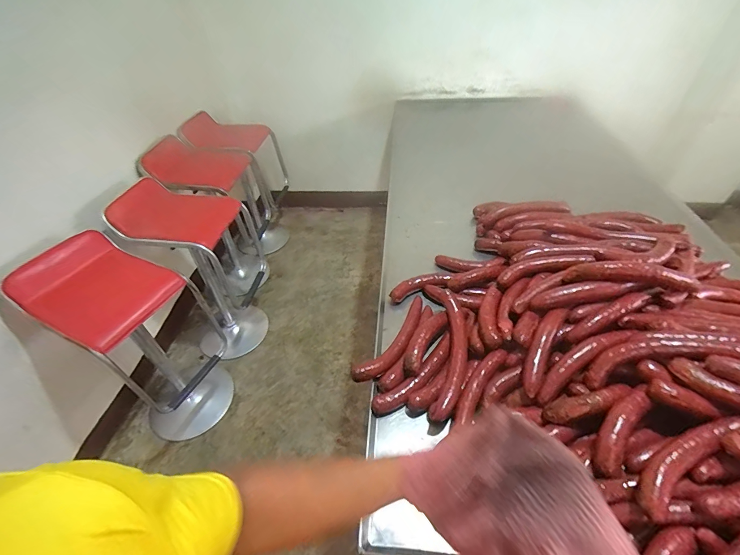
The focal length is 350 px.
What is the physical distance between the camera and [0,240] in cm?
83.4

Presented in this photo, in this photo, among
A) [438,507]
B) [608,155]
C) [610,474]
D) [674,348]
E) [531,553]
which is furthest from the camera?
[608,155]

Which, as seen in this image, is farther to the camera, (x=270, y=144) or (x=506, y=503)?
(x=270, y=144)

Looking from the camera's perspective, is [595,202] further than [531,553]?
Yes

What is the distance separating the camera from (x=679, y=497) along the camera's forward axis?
20.82 inches

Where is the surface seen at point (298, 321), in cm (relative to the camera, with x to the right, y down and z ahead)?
(-39.6, 24.1, 192.7)

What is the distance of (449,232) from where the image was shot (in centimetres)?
126.6

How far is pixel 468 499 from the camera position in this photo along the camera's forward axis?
1.361 feet

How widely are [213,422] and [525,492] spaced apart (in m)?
1.526

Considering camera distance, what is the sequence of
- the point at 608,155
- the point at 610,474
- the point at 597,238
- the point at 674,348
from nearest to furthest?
the point at 610,474 → the point at 674,348 → the point at 597,238 → the point at 608,155

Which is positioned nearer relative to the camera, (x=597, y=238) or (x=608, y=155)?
(x=597, y=238)

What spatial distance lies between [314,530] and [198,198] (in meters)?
1.237

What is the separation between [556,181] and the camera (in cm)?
225.9

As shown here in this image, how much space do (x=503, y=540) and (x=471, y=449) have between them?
0.326ft

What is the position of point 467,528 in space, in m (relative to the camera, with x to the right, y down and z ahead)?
(0.117, 0.300, 0.417)

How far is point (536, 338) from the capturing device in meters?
0.750

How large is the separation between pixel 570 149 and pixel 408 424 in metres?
2.103

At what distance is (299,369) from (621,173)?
2.122m

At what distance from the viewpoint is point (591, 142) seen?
2073mm

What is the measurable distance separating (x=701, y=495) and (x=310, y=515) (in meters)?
0.569

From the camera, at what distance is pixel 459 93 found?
7.154ft

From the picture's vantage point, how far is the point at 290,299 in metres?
2.009

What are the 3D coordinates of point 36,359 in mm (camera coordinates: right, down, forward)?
(-1196, 295, 1254)
